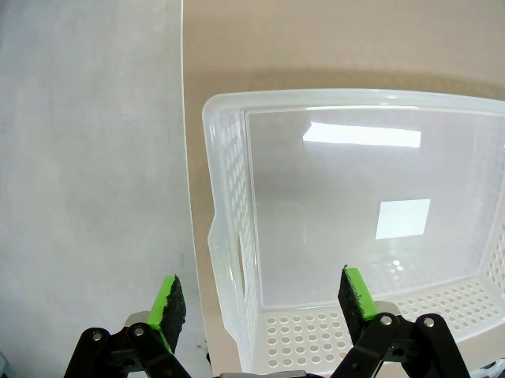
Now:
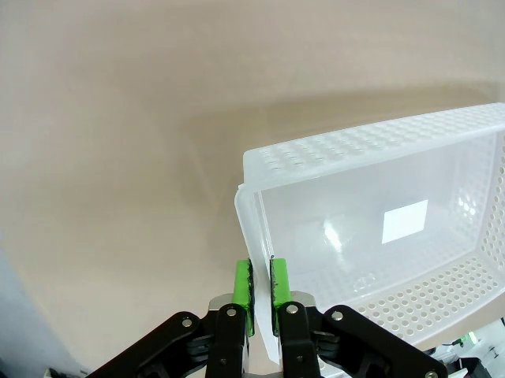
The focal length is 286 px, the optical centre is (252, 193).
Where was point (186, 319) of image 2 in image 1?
on the gripper
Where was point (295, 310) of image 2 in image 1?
on the gripper
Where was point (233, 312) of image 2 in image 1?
on the gripper
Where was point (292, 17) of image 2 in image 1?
out of view
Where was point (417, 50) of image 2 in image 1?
out of view
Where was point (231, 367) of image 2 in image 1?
on the gripper
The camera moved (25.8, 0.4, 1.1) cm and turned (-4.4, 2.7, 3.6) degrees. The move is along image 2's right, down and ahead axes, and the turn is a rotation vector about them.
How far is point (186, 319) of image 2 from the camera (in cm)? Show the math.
In image 1: it moves with the camera, so can't triangulate
Depth by eye ~ 9.6 cm
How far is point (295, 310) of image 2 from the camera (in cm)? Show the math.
In image 1: it moves with the camera, so can't triangulate
Depth by eye ~ 10.1 cm
